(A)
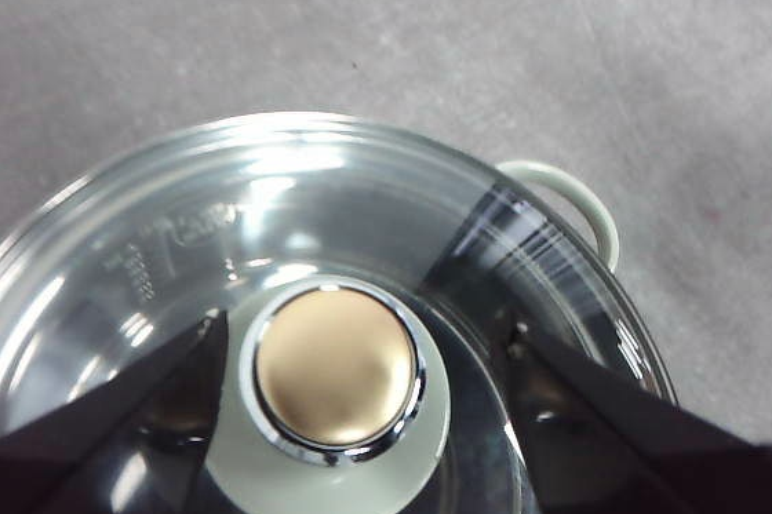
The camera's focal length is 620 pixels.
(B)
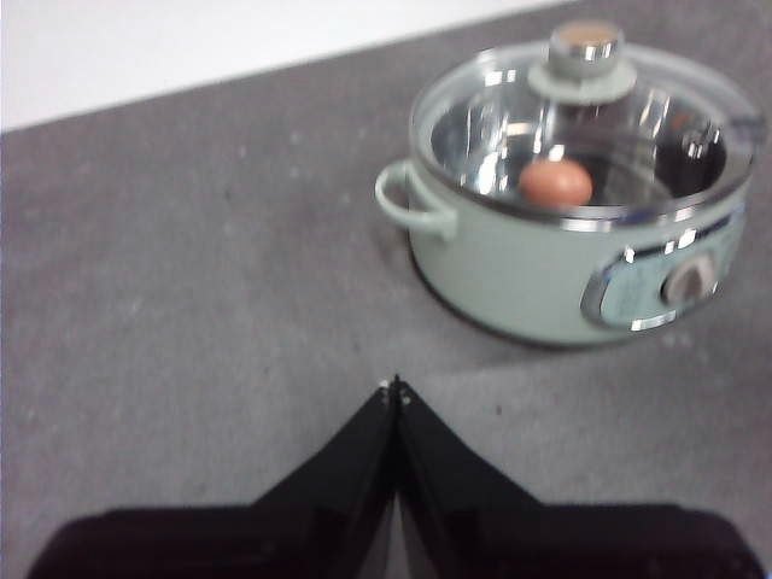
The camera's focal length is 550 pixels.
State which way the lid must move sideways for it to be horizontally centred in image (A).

right

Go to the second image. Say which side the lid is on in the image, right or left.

right

